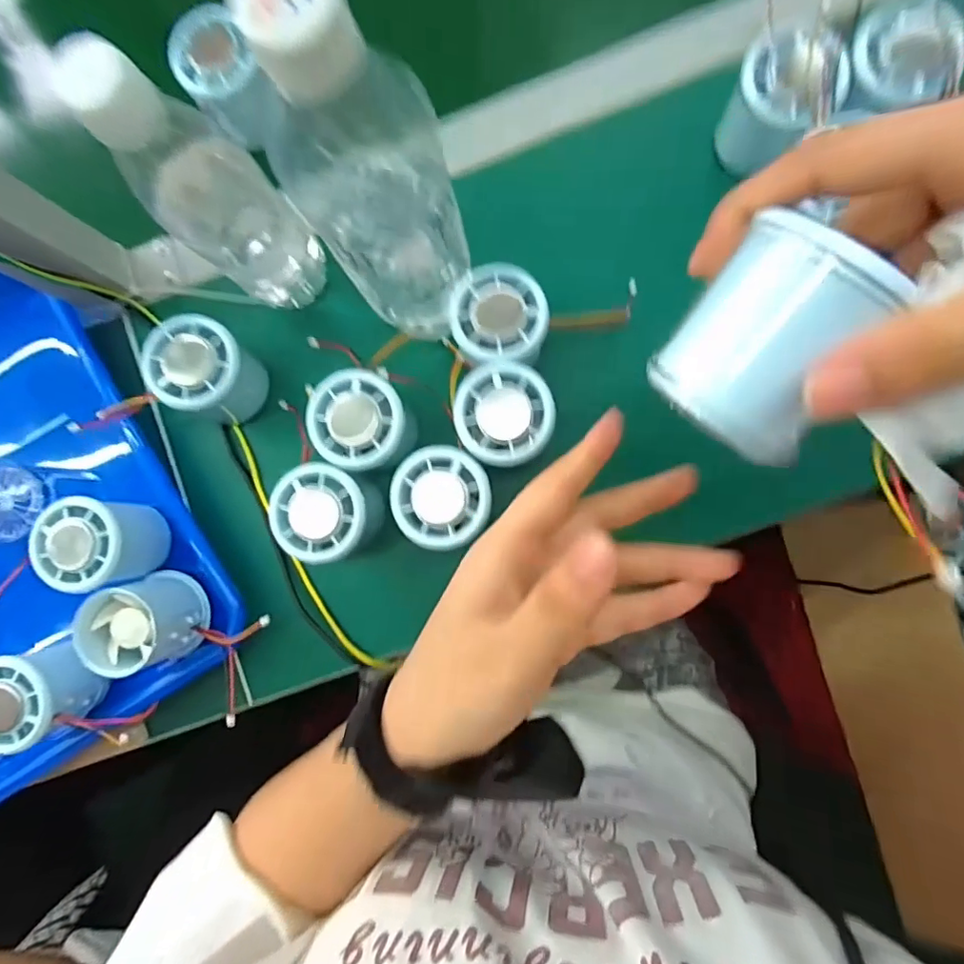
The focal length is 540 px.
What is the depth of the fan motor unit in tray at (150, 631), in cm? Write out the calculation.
Edge pixels: (72, 646), (208, 598)
Real size ≈ 9.3 cm
Size in pixels = √((208 - 72)² + (646 - 598)²) = 144 px
Depth = focal length · real size / size in pixels = 540 · 9.3 / 144 = 34.9 cm
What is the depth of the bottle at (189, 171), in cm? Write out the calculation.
Edge pixels: (53, 57), (322, 292)
Real size ≈ 19.4 cm
Size in pixels = √((322 - 53)² + (292 - 57)²) = 357 px
Depth = focal length · real size / size in pixels = 540 · 19.4 / 357 = 29.3 cm
